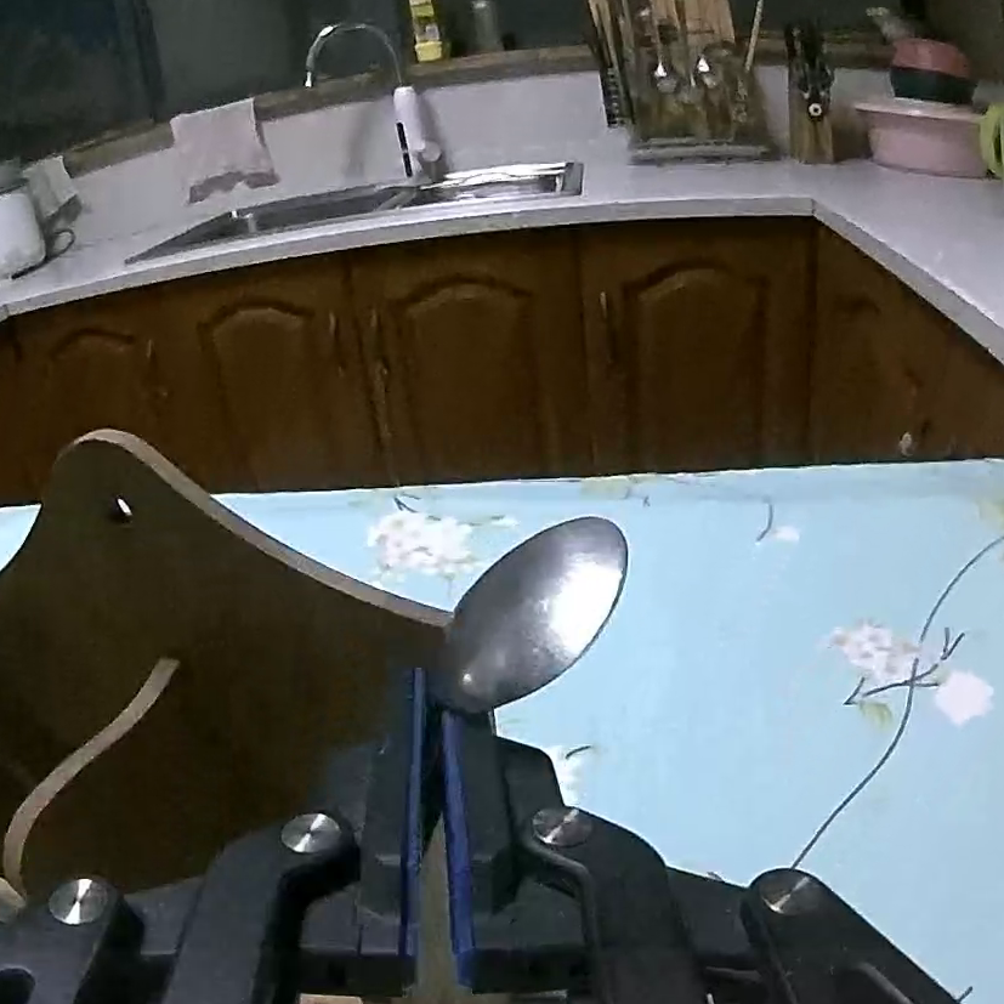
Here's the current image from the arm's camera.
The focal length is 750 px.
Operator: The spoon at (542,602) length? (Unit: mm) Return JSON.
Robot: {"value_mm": 38}
